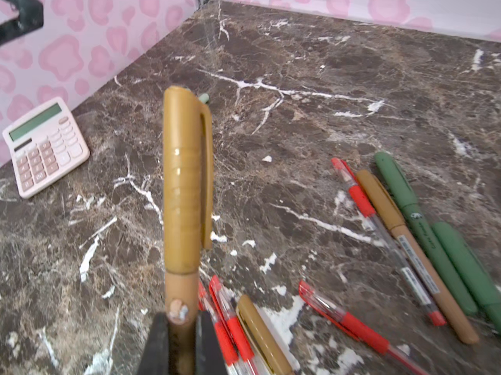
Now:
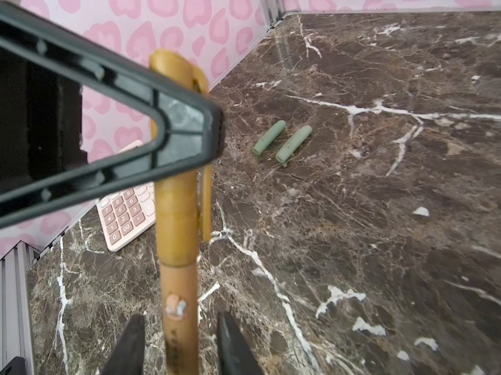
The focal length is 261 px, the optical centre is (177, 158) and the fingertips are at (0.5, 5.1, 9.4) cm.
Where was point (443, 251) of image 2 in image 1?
[273, 185]
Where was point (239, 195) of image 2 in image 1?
[145, 148]
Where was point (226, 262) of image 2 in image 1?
[125, 201]
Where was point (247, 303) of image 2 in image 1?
[136, 230]
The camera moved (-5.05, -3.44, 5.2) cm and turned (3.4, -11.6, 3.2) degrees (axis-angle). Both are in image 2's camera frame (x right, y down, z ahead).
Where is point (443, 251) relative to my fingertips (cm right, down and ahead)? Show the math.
In image 1: (273, 185)
Lens distortion: small
Without the rotation = (273, 185) rotated by (-3.4, 11.6, -3.2) degrees = (342, 197)
Disparity in x = 342 - 443 = -101 px
Pixels from centre = 342 - 177 = 165 px
Depth = (focal length × move right - pixels from centre × move ahead) / disparity = (261 × (-5.05) - 165 × 5.2) / (-101) = (-1318.05 - 858) / (-101) = -2176.05 / (-101) = 21.5 cm
Right of the camera ≈ 22.1 cm
Down from the camera ≈ 7.2 cm
Offset = (right, down, depth) - fingertips = (22.1, 7.2, 21.5) - (0.5, 5.1, 9.4) = (21.6, 2.1, 12.1) cm
Would closing now pinch that exact spot? no
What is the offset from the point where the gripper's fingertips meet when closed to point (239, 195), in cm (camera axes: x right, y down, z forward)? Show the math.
In image 1: (145, 148)
Lens distortion: small
Without the rotation = (145, 148) rotated by (-3.4, 11.6, -3.2) degrees = (198, 164)
Disparity in x = 198 - 239 = -41 px
Pixels from centre = 198 - 177 = 21 px
Depth = (focal length × move right - pixels from centre × move ahead) / disparity = (261 × (-5.05) - 21 × 5.2) / (-41) = (-1318.05 - 109.2) / (-41) = -1427.25 / (-41) = 34.8 cm
Right of the camera ≈ 8.4 cm
Down from the camera ≈ 4.5 cm
Offset = (right, down, depth) - fingertips = (8.4, 4.5, 34.8) - (0.5, 5.1, 9.4) = (7.9, -0.6, 25.4) cm
Would closing now pinch that exact spot? no
